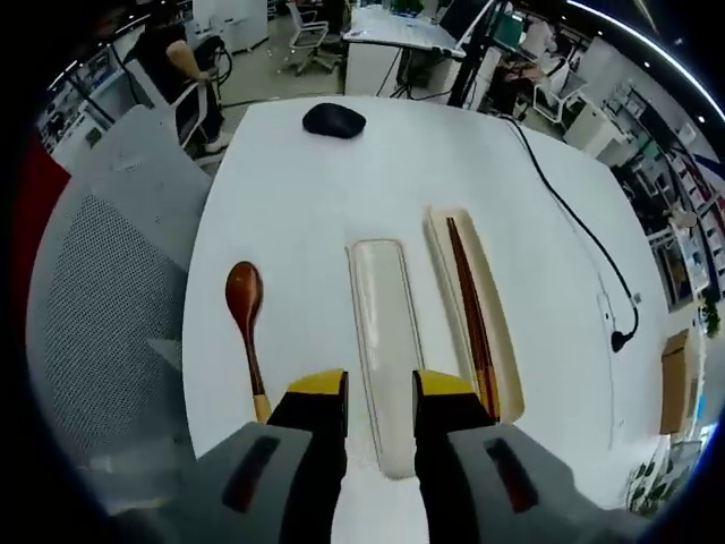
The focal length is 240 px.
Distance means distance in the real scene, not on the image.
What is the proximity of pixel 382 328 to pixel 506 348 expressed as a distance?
126 mm

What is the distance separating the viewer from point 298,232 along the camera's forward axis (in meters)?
0.245

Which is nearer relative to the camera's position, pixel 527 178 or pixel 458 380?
pixel 458 380

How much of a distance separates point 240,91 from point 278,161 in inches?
98.42

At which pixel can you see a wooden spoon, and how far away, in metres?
(245, 317), 0.193 metres

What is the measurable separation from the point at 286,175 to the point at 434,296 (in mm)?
232

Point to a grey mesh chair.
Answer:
(102, 295)

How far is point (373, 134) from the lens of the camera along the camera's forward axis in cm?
33.2

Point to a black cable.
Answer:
[572,215]

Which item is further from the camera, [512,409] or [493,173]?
[493,173]

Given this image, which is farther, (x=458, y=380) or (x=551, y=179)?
(x=551, y=179)

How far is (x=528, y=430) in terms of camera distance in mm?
177

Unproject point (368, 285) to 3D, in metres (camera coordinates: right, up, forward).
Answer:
(-0.005, -0.019, 0.229)

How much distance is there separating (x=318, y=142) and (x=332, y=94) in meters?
1.966

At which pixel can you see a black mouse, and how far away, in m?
[334, 119], 0.307 m

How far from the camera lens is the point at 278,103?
0.359 metres

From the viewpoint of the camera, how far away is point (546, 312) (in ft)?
0.788

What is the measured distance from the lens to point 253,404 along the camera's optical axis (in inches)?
6.63

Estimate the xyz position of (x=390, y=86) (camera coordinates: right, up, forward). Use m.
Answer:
(0.142, 1.549, 1.651)

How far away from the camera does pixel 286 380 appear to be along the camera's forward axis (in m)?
0.183

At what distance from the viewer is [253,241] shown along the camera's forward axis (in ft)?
0.770

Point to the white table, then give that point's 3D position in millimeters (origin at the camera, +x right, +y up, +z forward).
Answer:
(295, 204), at (-91, 71, 260)
